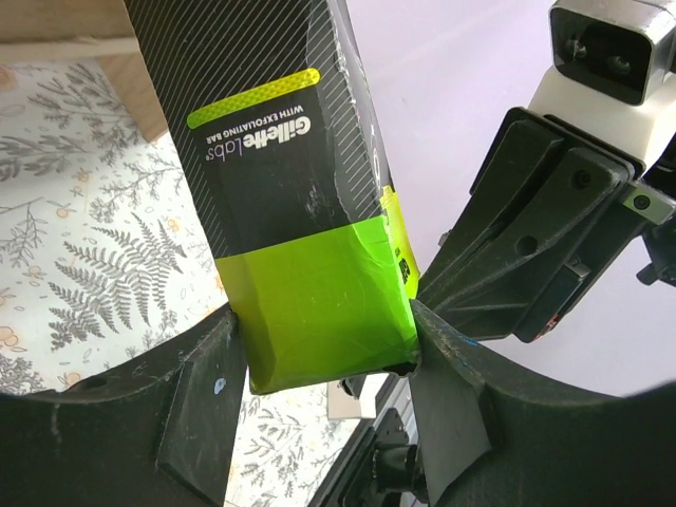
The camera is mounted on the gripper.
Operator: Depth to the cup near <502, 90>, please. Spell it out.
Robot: Not visible
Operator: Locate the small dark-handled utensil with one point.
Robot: No small dark-handled utensil in this image
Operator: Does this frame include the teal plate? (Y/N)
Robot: N
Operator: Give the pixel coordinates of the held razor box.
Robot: <306, 210>
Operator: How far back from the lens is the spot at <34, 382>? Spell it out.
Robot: Thirty centimetres
